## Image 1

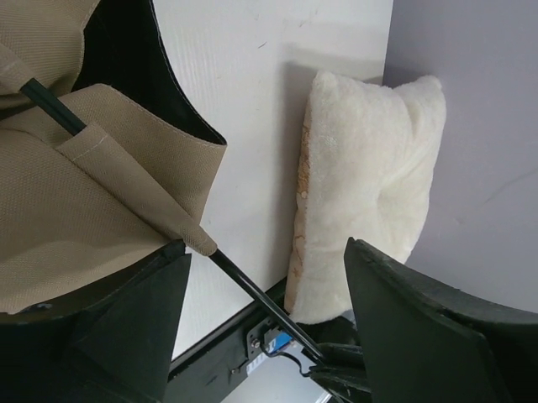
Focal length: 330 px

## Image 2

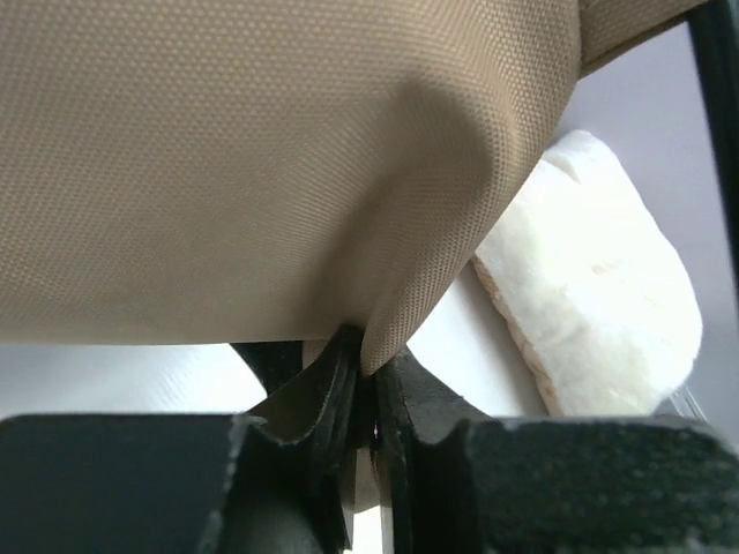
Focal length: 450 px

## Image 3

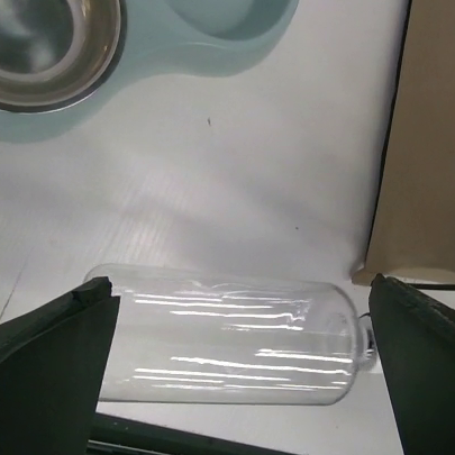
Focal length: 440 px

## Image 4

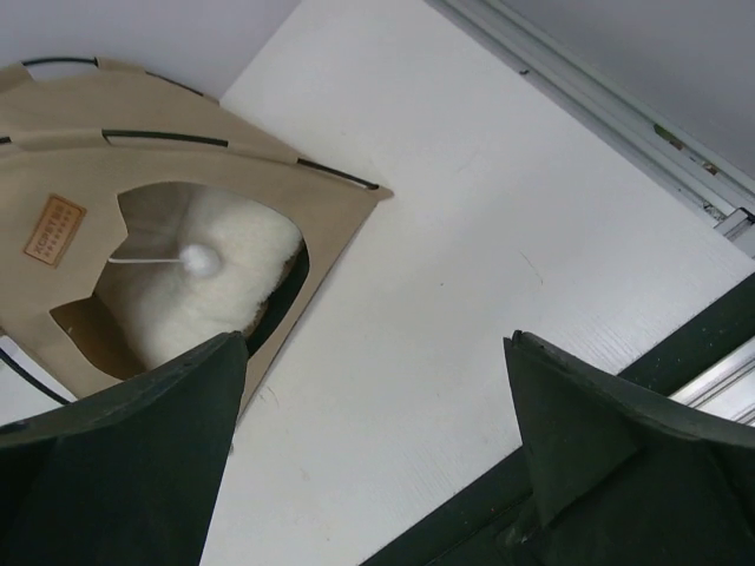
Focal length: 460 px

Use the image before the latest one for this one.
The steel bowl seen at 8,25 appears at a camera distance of 29.9 centimetres.
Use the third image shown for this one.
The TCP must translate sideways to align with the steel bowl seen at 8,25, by 16.4 centimetres to the left.
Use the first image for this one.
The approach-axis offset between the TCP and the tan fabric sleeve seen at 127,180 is 1.8 centimetres.
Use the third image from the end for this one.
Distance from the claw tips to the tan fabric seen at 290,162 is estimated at 7.2 centimetres.
